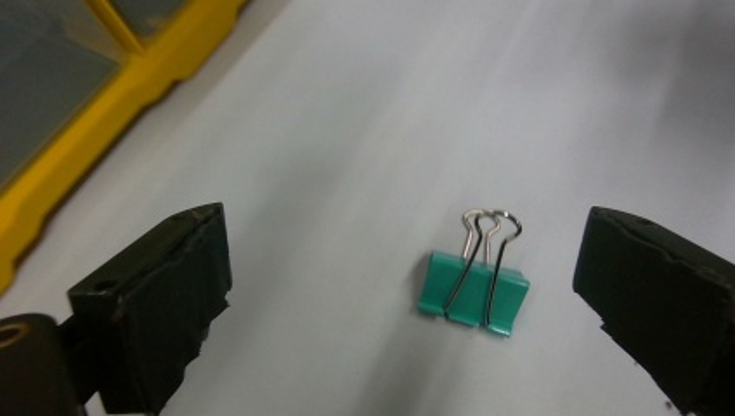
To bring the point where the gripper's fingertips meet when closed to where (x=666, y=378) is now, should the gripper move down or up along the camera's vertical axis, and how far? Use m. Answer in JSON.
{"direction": "down", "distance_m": 0.024}

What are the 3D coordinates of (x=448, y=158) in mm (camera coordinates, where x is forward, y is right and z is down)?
(202, 43, -27)

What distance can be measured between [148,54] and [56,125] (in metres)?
0.060

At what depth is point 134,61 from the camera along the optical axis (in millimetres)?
206

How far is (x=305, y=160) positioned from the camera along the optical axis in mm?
206

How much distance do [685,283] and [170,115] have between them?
0.243 metres

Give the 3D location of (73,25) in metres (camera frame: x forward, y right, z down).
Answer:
(0.176, -0.138, -0.086)

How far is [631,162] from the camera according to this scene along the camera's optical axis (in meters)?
0.197

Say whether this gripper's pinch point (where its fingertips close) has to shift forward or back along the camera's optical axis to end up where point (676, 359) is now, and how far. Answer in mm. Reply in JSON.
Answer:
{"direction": "back", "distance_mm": 46}

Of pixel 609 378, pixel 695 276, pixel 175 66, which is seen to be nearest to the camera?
pixel 695 276

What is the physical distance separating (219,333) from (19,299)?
103 mm

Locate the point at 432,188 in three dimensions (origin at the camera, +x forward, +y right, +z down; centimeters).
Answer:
(19.6, 3.4, -1.1)

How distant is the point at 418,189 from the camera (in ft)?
0.642

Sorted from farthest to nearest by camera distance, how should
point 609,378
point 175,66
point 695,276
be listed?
point 175,66 → point 609,378 → point 695,276

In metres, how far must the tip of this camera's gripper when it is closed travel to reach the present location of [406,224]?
0.075

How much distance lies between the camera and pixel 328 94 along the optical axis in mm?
223

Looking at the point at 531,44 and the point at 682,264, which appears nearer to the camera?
the point at 682,264

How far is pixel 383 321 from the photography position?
0.560 feet

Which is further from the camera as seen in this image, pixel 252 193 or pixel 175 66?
pixel 175 66

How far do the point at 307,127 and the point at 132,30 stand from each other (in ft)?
0.343

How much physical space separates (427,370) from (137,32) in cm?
22.7

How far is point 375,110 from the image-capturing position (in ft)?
0.711

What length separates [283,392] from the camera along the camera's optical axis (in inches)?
6.33

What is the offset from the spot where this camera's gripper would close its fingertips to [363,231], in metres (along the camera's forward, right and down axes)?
(0.074, -0.012, 0.004)

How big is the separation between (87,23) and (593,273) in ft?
0.771

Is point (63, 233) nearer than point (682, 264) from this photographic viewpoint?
No

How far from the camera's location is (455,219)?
18.8 cm
